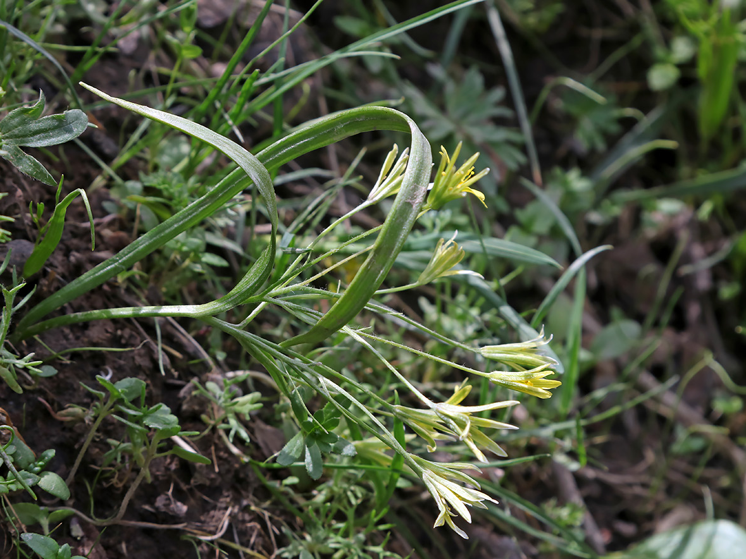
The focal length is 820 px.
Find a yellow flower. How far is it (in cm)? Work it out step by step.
Location: (456, 422)
Opposite edges: (395, 415), (515, 429)
Size in pixels = √((515 − 395)² + (429 − 415)²) = 121 px
True size ≈ 2.6 cm
Distance = focal length × true size ÷ size in pixels = 820 × 2.6 ÷ 121 = 17.6 cm
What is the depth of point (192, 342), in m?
0.238
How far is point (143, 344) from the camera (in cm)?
22.9
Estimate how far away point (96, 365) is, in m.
0.218
